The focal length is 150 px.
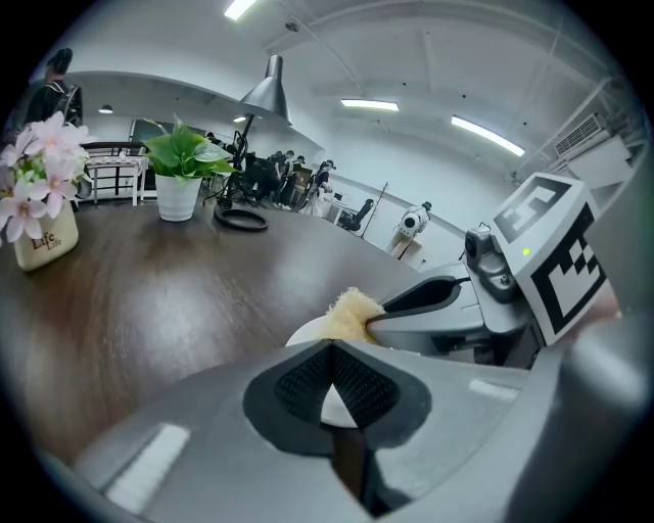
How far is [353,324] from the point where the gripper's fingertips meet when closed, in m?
0.028

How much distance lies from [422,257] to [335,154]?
3626 millimetres

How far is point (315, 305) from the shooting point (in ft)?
0.686

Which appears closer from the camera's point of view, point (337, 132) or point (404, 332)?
point (404, 332)

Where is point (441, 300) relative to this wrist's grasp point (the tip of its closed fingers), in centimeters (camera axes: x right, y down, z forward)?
(10.1, -1.7, 1.8)

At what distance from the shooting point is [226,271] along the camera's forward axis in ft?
0.647

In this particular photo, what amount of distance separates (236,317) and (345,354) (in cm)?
12.1

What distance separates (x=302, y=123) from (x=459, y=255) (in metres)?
4.788

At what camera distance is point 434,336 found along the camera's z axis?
0.088m

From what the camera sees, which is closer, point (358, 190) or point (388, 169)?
point (388, 169)

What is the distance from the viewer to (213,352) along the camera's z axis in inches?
4.01

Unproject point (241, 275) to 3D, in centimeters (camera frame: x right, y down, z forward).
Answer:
(-12.5, 1.6, 20.3)

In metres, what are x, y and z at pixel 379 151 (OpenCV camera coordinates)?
(1.268, -2.824, 3.281)

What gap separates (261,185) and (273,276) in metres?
3.441

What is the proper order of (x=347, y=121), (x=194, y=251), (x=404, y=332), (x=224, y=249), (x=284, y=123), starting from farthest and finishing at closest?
(x=347, y=121), (x=284, y=123), (x=224, y=249), (x=194, y=251), (x=404, y=332)

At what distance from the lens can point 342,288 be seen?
27.7 cm

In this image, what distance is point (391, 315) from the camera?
12.9 cm

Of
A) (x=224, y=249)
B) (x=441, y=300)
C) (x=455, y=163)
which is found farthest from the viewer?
(x=455, y=163)

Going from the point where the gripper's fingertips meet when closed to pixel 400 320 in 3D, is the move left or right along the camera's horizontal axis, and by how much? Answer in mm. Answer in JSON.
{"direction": "right", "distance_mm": 51}

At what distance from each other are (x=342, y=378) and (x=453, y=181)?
162.69 inches

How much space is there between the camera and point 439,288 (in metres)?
0.127

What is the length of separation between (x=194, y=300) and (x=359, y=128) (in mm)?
5047

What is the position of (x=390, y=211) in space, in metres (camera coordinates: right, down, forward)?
(1.485, -1.250, 3.468)

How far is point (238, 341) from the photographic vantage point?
4.82 inches

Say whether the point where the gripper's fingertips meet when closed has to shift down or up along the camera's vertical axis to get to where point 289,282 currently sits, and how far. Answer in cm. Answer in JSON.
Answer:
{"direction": "up", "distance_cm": 2.4}

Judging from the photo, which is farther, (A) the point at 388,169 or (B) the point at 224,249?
(A) the point at 388,169

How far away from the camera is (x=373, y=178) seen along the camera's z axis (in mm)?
3504
